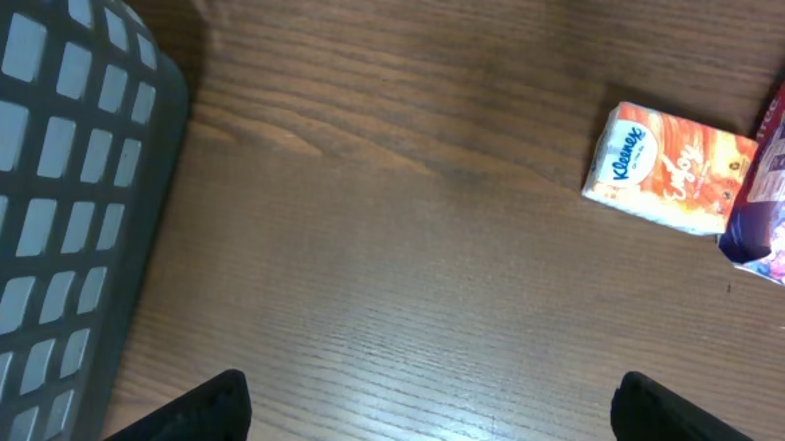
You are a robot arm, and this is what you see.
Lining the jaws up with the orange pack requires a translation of 12.9 cm to the right and 0.8 cm up.
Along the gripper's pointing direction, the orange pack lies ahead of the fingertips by 15.3 cm.
